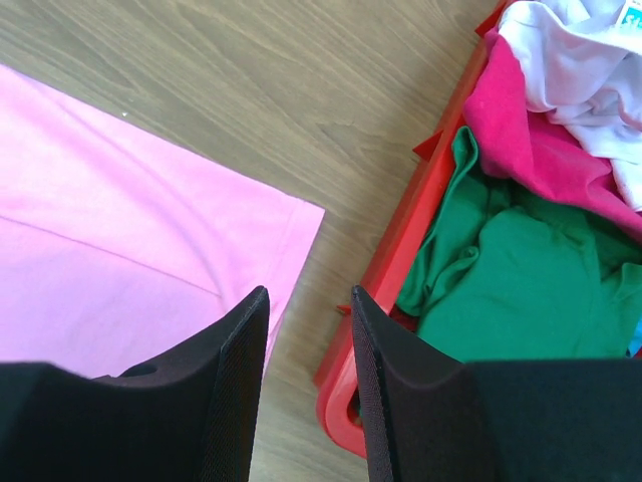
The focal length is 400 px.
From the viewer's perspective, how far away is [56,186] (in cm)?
24.4

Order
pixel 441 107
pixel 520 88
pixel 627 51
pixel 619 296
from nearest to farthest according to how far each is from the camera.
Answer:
1. pixel 627 51
2. pixel 520 88
3. pixel 619 296
4. pixel 441 107

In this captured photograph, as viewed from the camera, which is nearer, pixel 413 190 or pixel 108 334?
pixel 108 334

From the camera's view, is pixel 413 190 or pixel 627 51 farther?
pixel 413 190

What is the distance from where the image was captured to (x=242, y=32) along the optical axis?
0.981 ft

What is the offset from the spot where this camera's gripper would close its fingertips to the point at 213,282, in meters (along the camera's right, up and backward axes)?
(-0.069, -0.007, -0.120)

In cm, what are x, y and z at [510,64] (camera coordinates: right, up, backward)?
(11.5, 11.0, -24.1)

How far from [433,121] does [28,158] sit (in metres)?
0.31

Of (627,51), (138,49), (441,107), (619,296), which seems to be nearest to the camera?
(627,51)

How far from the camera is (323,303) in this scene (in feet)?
0.97

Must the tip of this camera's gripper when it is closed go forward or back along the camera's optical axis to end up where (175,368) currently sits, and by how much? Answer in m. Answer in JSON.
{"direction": "back", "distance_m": 0.073}

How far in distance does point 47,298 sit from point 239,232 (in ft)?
0.40

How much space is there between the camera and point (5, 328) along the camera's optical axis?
8.95 inches

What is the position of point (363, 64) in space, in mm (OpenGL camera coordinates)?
(34, 151, -333)

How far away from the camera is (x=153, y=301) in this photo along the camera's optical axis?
256mm

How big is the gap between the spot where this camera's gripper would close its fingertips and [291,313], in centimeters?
14.1

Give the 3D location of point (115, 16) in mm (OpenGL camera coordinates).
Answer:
(-144, 157, -269)

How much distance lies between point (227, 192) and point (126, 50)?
0.389ft

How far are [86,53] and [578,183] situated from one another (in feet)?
1.07

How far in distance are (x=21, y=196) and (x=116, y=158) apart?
59mm

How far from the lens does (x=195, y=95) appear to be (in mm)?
282

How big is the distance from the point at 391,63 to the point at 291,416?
29.8cm

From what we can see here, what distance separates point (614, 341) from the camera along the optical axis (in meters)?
0.32

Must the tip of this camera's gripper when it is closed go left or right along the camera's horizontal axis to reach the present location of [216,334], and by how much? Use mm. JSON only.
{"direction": "left", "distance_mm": 21}

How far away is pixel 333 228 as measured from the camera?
1.002ft

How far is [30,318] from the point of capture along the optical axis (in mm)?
232
